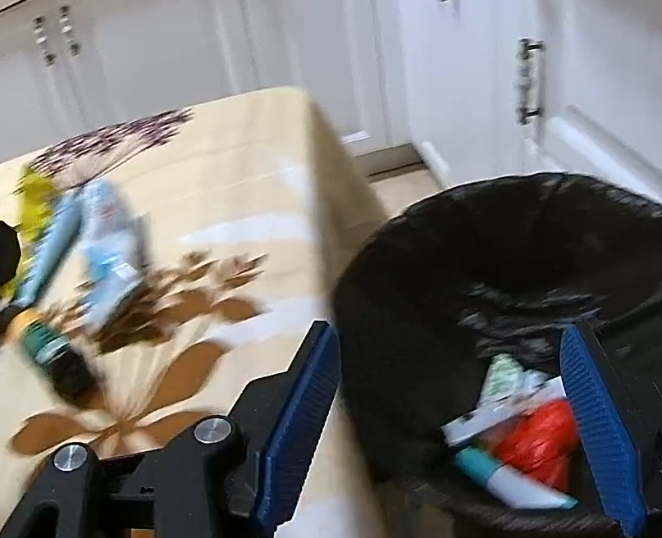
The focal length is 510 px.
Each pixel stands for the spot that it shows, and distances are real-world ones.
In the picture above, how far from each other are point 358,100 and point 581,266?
93.1 cm

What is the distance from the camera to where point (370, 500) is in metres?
0.16

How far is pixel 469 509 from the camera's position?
0.20 meters

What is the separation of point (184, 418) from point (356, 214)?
0.931ft

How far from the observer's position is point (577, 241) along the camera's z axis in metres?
0.37

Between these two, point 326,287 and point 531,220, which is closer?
point 326,287

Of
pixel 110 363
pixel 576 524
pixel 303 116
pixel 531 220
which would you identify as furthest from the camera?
pixel 531 220

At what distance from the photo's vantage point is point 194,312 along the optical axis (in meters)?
0.23

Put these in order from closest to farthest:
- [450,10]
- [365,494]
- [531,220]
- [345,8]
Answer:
[365,494]
[531,220]
[450,10]
[345,8]

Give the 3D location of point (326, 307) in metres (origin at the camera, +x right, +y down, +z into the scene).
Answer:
(-0.002, 0.017, 0.216)

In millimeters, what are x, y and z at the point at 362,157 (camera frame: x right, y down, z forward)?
(79, -291, 1311)

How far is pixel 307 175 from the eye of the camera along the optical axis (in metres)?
0.29

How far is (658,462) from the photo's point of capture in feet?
0.21

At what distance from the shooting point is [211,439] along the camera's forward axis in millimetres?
81

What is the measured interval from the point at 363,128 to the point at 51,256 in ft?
3.54

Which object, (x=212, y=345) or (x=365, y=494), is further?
(x=212, y=345)

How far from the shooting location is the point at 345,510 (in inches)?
5.84

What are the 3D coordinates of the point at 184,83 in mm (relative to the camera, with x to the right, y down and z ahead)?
(-355, -408, 1079)

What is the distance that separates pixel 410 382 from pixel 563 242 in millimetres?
169

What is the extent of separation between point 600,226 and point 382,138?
3.234 ft

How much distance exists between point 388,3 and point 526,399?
99.5 cm

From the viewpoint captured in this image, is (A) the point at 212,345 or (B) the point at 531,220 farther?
(B) the point at 531,220

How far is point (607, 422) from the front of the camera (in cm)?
7.8
